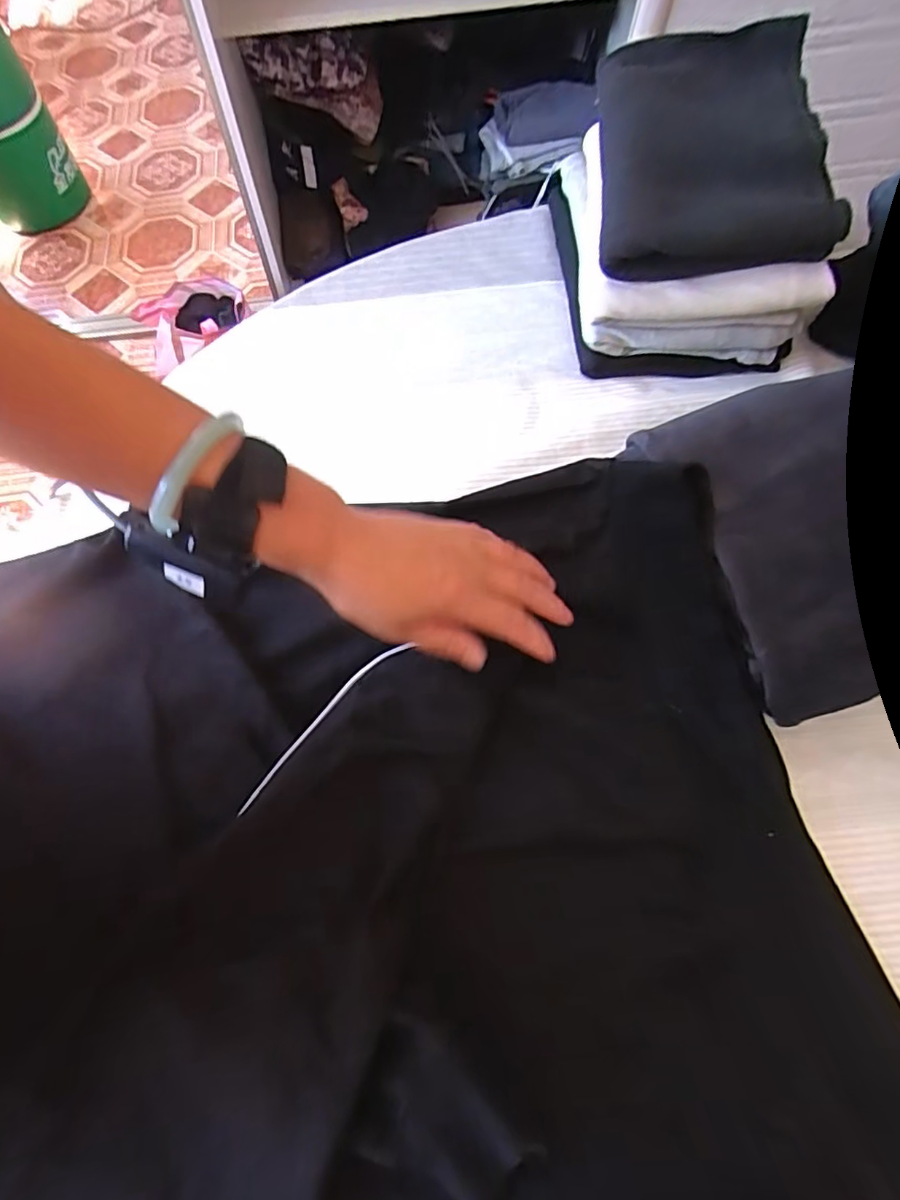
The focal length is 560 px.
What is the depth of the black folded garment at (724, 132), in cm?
40.6
